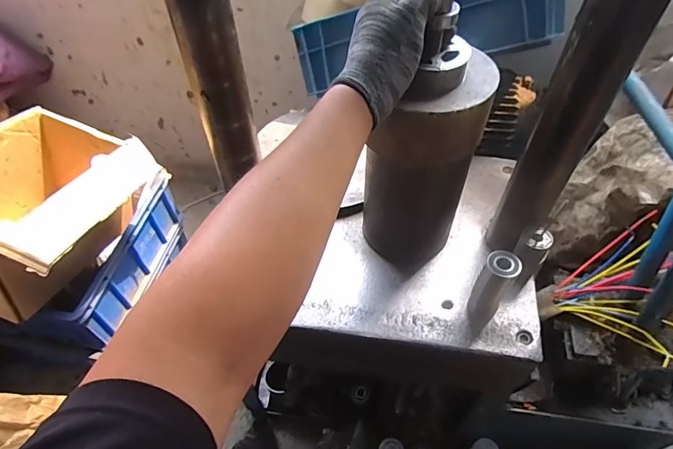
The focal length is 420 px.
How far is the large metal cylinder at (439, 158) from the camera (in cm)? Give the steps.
Endpoints: (471, 47), (397, 268)
Actual size ≈ 29.8 cm
Apparent size = √((471 − 397)² + (268 − 47)²) = 233 px
Distance = focal length × actual size / apparent size = 420 × 29.8 / 233 = 53.7 cm
